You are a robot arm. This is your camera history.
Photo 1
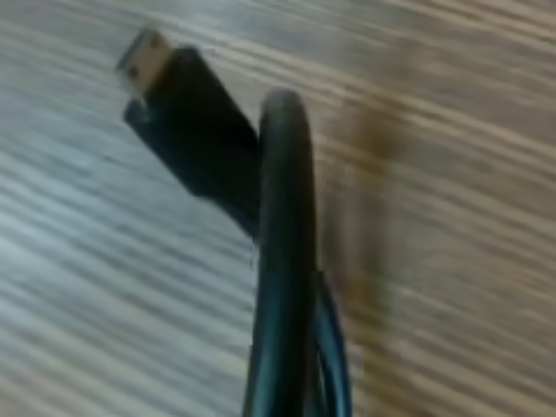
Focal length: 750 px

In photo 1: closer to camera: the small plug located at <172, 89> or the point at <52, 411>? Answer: the small plug located at <172, 89>
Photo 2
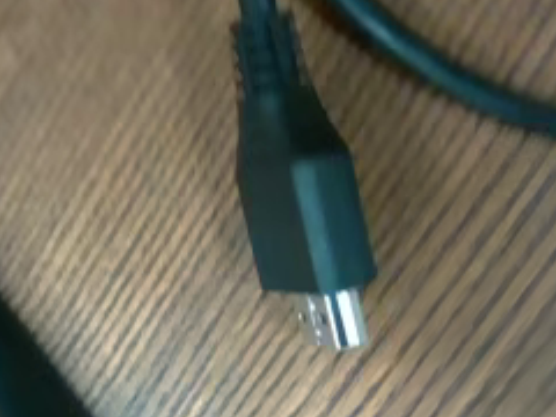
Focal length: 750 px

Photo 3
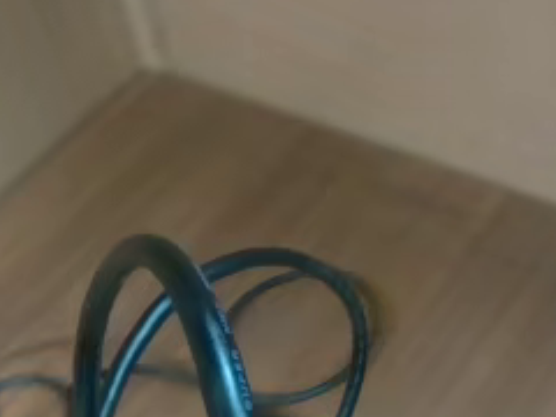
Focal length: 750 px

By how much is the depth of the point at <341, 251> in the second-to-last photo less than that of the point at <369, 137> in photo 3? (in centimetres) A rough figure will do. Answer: 53 centimeters
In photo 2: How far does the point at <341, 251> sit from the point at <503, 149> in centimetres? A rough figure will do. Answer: 3 centimeters
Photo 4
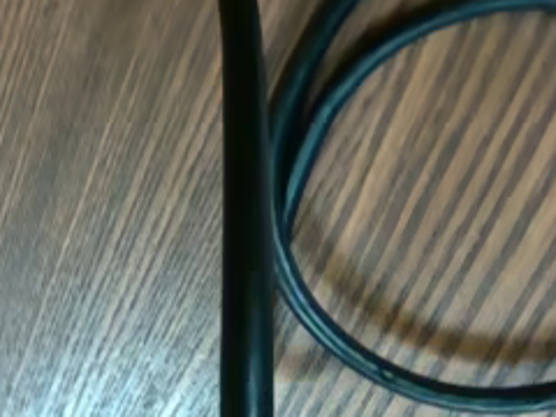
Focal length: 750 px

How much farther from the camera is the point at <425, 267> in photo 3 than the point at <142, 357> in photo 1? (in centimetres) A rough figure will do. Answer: 36 centimeters
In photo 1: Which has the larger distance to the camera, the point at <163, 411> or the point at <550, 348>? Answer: the point at <163, 411>
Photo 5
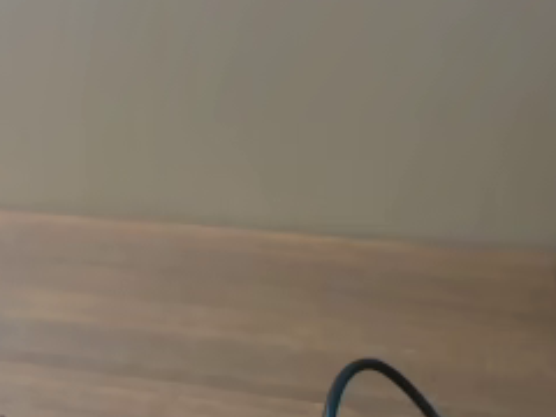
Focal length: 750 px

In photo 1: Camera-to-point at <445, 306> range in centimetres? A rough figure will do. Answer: 15 centimeters
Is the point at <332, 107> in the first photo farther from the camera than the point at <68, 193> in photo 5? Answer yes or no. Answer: no
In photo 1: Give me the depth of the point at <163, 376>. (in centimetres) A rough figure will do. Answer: 18 centimeters
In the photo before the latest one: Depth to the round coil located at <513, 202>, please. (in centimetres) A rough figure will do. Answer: 15 centimeters
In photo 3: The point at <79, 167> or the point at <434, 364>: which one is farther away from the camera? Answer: the point at <79, 167>
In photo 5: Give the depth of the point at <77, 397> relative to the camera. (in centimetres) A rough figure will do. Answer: 43 centimeters
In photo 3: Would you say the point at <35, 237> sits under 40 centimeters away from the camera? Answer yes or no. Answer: no
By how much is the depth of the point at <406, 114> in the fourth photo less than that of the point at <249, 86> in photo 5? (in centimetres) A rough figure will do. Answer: 46 centimeters
